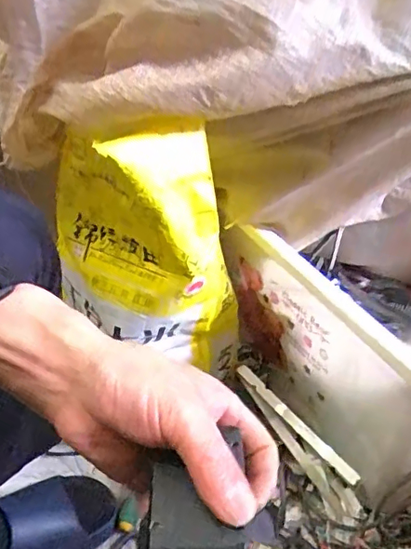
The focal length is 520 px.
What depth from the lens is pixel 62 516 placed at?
0.61 metres

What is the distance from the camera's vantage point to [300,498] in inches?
26.38

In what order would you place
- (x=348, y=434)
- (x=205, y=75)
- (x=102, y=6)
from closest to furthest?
(x=205, y=75) → (x=102, y=6) → (x=348, y=434)

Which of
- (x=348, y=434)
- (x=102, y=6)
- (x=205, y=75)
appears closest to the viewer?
(x=205, y=75)

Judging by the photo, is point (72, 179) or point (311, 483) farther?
point (311, 483)

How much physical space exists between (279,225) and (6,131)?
1.029 ft

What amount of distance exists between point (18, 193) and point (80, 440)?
0.52m

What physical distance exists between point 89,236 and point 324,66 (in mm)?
292

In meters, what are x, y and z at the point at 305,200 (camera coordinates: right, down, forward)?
(0.109, -0.074, 0.582)

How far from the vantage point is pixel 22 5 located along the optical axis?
18.11 inches

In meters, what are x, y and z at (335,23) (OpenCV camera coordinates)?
(0.097, -0.180, 0.417)

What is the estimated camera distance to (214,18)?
41.3cm

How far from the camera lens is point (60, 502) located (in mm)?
637

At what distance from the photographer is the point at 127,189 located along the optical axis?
481 mm

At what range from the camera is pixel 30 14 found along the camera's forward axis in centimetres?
46.3

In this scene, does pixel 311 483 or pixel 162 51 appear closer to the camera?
pixel 162 51

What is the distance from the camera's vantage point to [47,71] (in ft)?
1.59

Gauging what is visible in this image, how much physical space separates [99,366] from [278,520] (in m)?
0.50

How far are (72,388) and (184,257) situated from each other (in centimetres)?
25.6

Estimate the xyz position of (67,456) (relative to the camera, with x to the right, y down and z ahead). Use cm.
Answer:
(-20.6, 27.6, 74.6)

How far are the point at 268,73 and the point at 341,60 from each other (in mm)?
62

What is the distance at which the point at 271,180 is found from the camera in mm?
601
